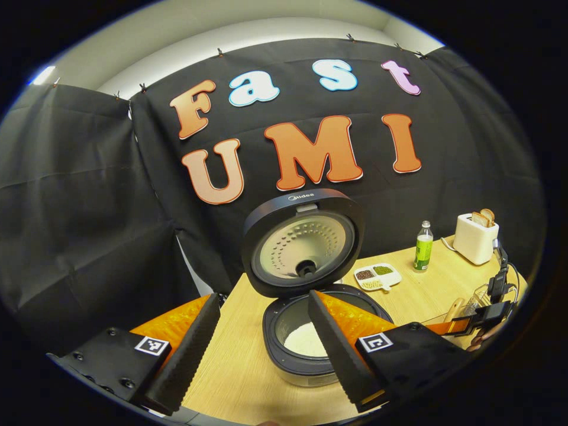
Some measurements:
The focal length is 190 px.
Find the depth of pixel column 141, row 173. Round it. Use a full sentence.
Along the camera's viewing axis, pixel column 141, row 173 is 81 cm out.
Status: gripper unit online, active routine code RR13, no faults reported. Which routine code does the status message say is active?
The active routine code is RR13.
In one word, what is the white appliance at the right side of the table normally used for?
Toasting
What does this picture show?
A wide fisheye view shows a gripper with two orange-and-black fingers in front of a wooden table holding a rice cooker, a bottle, a small divided dish and a toaster, with colourful letters on a black curtain behind.
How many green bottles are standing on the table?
Just one
